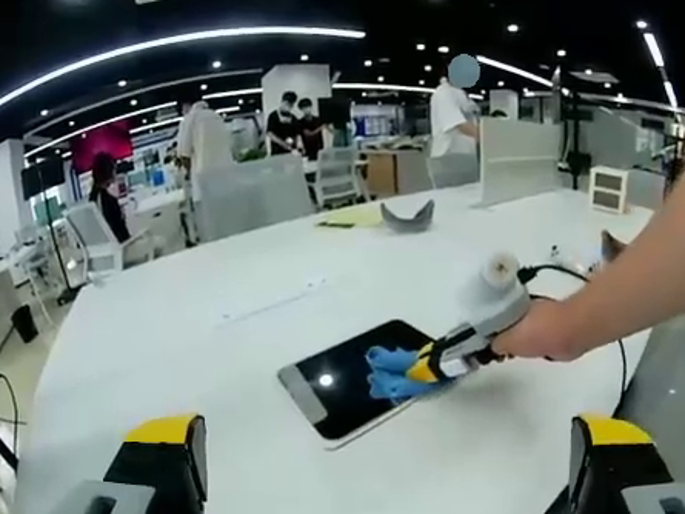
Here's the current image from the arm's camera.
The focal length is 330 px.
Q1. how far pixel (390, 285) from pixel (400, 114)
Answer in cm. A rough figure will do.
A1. 572 centimeters.

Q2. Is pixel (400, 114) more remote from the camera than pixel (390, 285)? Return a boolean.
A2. True

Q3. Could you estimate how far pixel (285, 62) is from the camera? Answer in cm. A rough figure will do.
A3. 533 centimeters.

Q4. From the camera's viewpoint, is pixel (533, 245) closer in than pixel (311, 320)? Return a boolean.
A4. False

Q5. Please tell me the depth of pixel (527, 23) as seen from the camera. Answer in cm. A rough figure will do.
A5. 333 centimeters.

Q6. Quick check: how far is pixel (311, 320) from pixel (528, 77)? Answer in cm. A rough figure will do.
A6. 650 centimeters.

